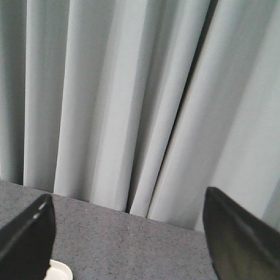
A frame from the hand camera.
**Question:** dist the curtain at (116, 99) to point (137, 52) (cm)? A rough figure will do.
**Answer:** ~11 centimetres

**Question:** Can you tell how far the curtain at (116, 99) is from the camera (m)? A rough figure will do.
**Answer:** ~0.60 metres

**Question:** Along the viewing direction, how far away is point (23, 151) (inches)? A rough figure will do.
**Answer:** ~29 inches

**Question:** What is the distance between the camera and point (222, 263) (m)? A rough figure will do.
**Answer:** ~0.10 metres

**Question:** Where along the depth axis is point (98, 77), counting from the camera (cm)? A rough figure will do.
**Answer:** ~61 centimetres

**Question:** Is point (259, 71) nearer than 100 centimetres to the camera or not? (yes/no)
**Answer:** Yes

